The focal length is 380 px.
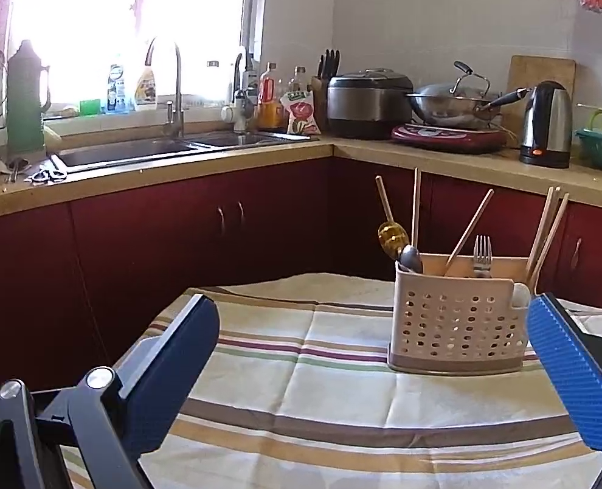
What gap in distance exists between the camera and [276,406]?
40.5 centimetres

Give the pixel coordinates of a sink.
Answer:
(132, 151)

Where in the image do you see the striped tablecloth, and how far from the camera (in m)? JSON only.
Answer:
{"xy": [350, 440], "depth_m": 0.355}

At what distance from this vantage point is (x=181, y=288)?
2.933ft

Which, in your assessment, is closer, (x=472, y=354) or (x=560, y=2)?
(x=472, y=354)

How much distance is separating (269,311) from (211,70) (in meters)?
1.24

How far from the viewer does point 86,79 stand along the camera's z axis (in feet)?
3.66

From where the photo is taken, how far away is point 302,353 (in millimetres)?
497

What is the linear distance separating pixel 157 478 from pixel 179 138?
44.25 inches

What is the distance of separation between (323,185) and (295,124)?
31.4cm

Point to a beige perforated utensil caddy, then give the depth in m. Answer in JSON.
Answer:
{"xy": [456, 330], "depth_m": 0.409}

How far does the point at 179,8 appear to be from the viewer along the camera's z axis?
4.155 feet

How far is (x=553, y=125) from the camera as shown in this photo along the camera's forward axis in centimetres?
75.3

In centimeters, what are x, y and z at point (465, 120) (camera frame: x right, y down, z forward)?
(48.5, -36.8, 99.3)

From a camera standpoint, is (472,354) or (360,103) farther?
(360,103)

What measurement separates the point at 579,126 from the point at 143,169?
46.14 inches

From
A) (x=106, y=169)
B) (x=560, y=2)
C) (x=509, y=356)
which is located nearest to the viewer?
(x=509, y=356)

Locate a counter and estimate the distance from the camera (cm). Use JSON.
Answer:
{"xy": [527, 172], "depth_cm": 73.6}

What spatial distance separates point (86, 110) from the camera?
1.10m

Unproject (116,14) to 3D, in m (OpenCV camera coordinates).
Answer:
(-0.758, -0.818, 1.108)

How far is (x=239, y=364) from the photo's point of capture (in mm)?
475
